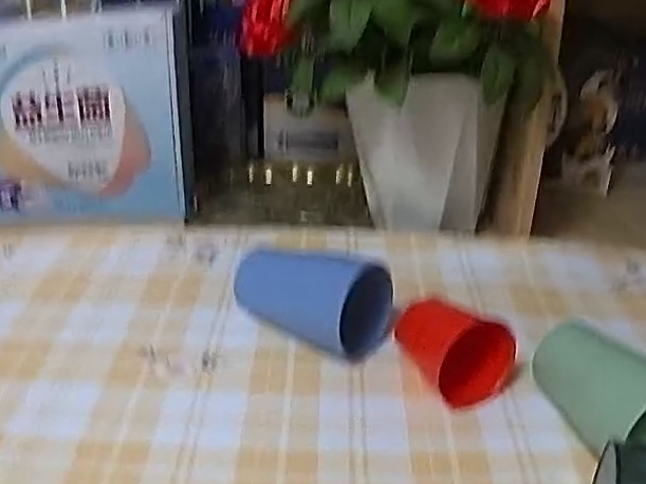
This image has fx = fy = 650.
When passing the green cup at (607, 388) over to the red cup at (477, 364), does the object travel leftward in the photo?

yes

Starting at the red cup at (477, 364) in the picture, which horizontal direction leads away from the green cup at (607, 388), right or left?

left

